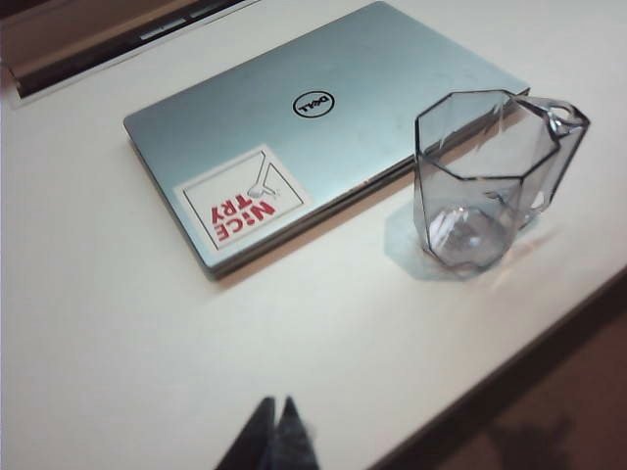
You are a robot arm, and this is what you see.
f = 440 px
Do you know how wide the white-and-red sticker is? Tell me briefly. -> About 8.5 cm, judging by the image.
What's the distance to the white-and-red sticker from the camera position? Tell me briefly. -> Estimated at 36.7 cm.
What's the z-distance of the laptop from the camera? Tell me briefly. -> The laptop sits about 39.6 cm away.
